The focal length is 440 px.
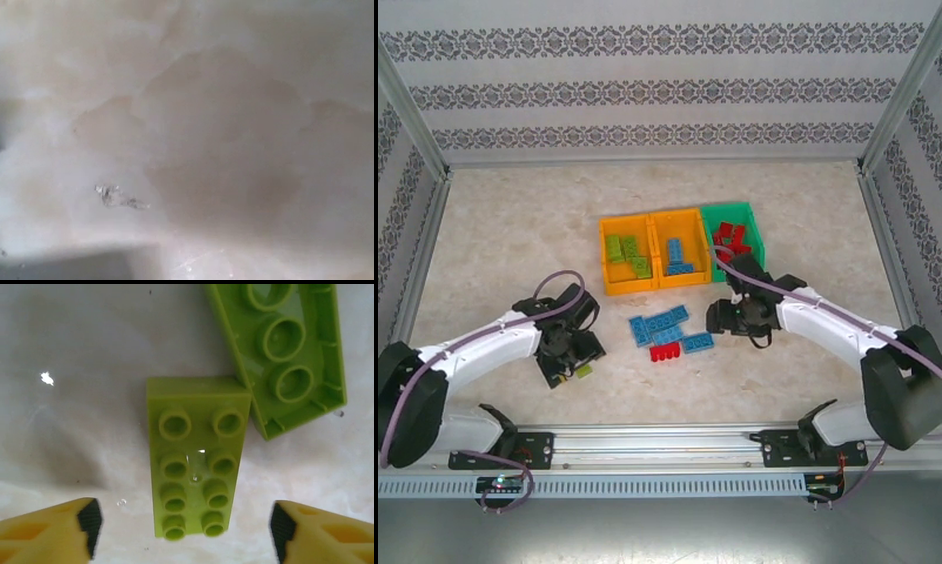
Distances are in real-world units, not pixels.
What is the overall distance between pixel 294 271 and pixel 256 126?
1.73 inches

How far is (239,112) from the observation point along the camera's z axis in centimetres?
12.3

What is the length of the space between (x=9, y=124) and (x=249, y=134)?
3.02 inches

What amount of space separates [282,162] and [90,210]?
62 mm

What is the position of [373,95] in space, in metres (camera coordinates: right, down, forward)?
(0.049, -0.012, 0.114)

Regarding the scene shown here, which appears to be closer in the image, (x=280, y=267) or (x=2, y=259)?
(x=280, y=267)

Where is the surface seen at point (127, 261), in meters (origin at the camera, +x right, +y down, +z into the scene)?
(-0.019, 0.039, 0.137)

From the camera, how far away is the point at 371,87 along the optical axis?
0.373ft

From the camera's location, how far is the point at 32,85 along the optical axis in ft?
0.455

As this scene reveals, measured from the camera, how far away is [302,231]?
122mm

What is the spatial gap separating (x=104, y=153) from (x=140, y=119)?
16 millimetres

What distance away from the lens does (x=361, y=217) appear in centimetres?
11.7

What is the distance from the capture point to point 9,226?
0.481ft

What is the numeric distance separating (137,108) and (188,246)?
4.4 cm

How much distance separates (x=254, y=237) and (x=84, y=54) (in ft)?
0.241

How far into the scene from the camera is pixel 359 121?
0.378ft

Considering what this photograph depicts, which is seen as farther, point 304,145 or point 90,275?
point 90,275

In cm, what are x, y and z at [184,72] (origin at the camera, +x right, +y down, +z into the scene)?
(-0.1, -1.9, 12.6)

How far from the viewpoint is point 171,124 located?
129mm

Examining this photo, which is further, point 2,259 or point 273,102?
point 2,259

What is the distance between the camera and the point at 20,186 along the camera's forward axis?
14.4 cm
